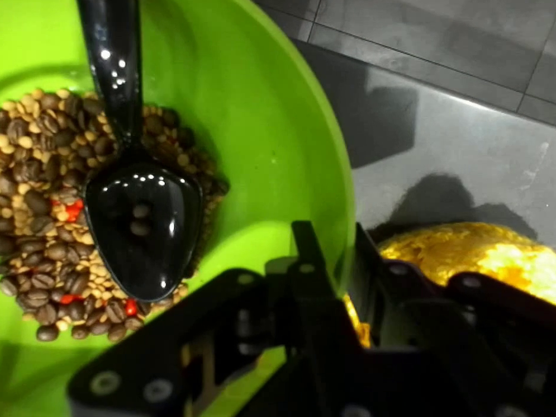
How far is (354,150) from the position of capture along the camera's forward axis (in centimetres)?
23.9

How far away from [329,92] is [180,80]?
79 mm

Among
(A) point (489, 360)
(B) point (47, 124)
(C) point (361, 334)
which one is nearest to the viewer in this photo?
(A) point (489, 360)

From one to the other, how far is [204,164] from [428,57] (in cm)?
110.3

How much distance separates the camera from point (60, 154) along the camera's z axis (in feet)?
0.66

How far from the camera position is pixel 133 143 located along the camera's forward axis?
18.5 cm

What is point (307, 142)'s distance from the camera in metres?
0.17

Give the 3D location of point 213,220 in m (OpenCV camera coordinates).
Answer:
(-0.034, 0.007, 0.230)

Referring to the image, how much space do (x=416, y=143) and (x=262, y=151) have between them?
0.09 metres

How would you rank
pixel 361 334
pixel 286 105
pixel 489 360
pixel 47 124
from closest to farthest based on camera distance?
1. pixel 489 360
2. pixel 286 105
3. pixel 47 124
4. pixel 361 334

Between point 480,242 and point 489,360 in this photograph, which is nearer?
point 489,360

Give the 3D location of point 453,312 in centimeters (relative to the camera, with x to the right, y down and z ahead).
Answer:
(4.0, 2.4, 10.3)

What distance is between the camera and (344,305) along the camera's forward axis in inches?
4.06

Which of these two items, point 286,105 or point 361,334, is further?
point 361,334

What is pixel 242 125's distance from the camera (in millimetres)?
196

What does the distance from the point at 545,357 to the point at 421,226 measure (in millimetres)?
150

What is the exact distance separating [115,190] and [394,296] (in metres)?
0.12

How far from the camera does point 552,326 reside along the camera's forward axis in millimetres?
106

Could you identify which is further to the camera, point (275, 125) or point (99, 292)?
point (99, 292)

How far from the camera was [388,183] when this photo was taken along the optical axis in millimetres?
245

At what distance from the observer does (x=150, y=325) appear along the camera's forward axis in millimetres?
99

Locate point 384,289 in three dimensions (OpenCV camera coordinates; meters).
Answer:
(0.030, 0.023, 0.127)

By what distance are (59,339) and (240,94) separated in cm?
14.8
